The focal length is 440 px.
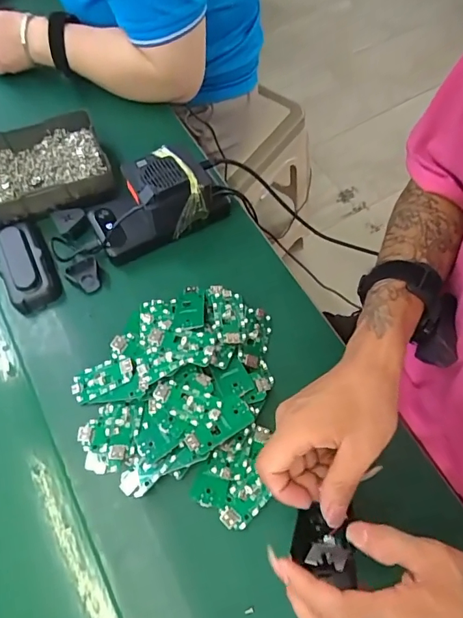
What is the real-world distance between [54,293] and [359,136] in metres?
1.36

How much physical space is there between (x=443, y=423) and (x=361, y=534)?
185 millimetres

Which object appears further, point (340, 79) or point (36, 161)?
point (340, 79)

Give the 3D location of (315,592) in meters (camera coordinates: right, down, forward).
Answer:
(0.050, 0.167, 0.258)

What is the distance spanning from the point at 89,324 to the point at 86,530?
19.8 cm

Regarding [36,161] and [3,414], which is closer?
[36,161]

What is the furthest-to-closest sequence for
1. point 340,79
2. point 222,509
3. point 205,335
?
point 340,79, point 205,335, point 222,509

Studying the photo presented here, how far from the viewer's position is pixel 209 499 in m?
0.39

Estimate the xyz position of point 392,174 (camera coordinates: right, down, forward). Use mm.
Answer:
(530, -444, 1441)

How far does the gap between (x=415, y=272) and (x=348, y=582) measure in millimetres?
240

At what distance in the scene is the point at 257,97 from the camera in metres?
0.90

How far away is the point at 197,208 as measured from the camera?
479 millimetres

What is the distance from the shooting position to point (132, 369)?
42.0cm

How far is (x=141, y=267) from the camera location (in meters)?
0.50

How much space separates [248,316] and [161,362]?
102 millimetres

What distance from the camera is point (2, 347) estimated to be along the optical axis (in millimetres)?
469

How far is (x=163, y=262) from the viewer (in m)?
0.51

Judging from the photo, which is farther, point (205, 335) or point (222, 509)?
point (205, 335)

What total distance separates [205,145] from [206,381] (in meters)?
0.49

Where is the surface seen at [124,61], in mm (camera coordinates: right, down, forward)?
(-138, -320, 565)

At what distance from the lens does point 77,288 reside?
0.48 metres

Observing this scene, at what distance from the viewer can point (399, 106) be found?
158.1 cm

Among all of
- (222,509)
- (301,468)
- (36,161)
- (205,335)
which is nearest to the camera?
(301,468)
